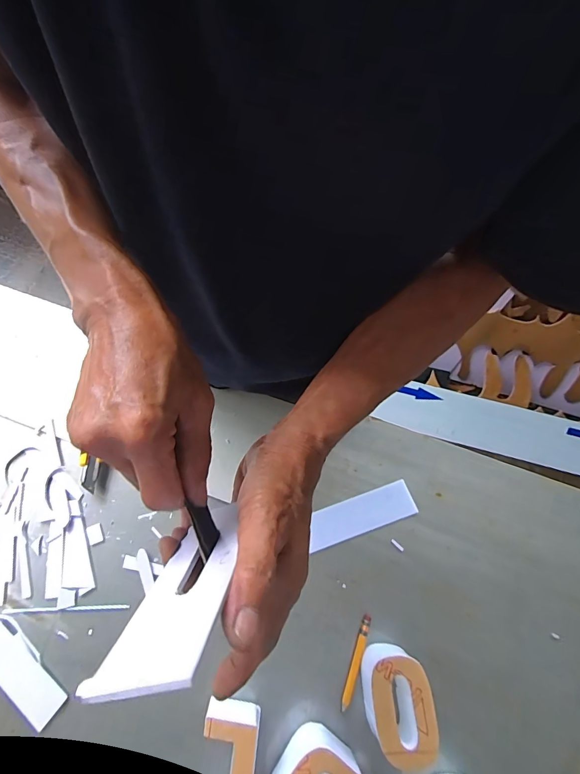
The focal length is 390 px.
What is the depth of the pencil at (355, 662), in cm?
39.6
